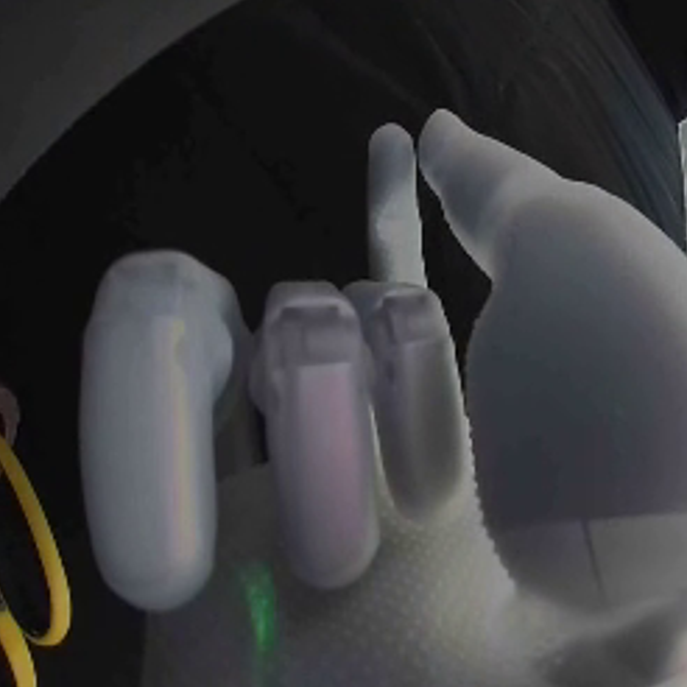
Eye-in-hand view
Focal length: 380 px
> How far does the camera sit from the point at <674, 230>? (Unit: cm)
From the viewpoint of this photo, the point at <674, 230> is 132.1 cm away.
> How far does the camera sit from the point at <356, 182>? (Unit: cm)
From the viewpoint of this photo, the point at <356, 182> is 62.1 cm away.
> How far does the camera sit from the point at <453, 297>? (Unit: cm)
From the viewpoint of this photo, the point at <453, 297> is 70.6 cm away.
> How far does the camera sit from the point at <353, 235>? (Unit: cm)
From the viewpoint of this photo, the point at <353, 235> is 62.1 cm away.
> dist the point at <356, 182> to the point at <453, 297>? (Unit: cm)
The point at <453, 297> lies at a distance from the point at <356, 182> of about 25.9 cm.
